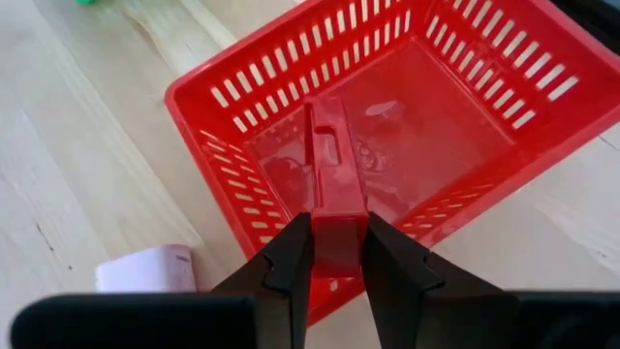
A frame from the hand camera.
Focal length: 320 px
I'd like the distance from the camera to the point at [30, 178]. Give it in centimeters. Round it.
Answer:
It's 20 centimeters away.
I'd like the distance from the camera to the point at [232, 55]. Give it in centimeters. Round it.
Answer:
It's 14 centimeters away.
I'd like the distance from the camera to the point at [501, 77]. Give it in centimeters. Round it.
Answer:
It's 15 centimeters away.
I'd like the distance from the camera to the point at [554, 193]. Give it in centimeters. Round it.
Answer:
It's 16 centimeters away.
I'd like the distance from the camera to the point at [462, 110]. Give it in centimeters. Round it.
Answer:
It's 17 centimeters away.
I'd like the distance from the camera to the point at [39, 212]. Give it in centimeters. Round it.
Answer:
It's 19 centimeters away.
